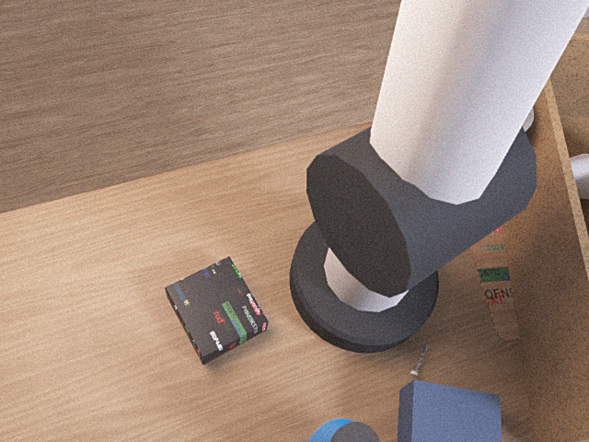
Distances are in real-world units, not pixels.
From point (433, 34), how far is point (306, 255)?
29.3 cm

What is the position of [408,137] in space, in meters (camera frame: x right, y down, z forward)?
(0.062, -0.045, 0.298)

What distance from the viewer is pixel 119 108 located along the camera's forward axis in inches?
65.92

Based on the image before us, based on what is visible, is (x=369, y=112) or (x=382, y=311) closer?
(x=382, y=311)

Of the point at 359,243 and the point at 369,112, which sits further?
the point at 369,112

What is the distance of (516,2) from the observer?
0.710 feet

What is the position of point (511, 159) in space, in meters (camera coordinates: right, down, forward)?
(0.139, -0.039, 0.349)

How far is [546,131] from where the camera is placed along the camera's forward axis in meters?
0.520

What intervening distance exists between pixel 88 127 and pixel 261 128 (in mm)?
517

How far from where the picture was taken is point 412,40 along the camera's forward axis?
25.8 centimetres

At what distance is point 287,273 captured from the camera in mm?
537

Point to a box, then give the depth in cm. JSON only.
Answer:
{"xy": [216, 309], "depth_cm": 48.4}

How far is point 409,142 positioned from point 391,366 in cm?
27.4

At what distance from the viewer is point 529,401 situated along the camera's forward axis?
0.505 m

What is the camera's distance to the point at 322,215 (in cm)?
39.5

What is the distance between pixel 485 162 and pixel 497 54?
0.078m

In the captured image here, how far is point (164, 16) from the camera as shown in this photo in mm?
1879

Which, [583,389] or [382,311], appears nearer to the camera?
[583,389]
